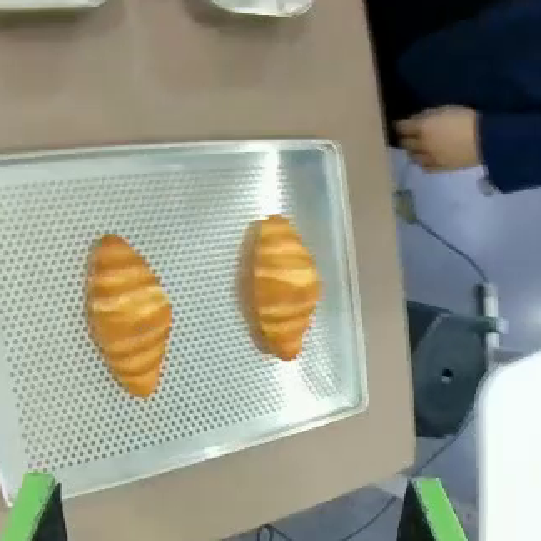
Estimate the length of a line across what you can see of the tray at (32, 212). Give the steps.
Actual size ≈ 31.0 cm
Opposite edges: (142, 146), (179, 466)
Size in pixels = √((179 - 142)² + (466 - 146)²) = 322 px
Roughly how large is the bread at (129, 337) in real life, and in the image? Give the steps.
Actual size ≈ 12.9 cm
Opposite edges: (129, 246), (129, 391)
Size in pixels = 391 - 246 = 145 px
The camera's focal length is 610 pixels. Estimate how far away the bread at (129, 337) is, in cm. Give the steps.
Depth = focal length · actual size / size in pixels = 610 · 12.9 / 145 = 54.3 cm
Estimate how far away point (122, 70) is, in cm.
54.1
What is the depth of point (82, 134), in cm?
52.7
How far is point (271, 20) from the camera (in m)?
0.61
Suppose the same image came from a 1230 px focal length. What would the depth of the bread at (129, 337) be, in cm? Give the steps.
Depth = focal length · actual size / size in pixels = 1230 · 12.9 / 145 = 109.4 cm
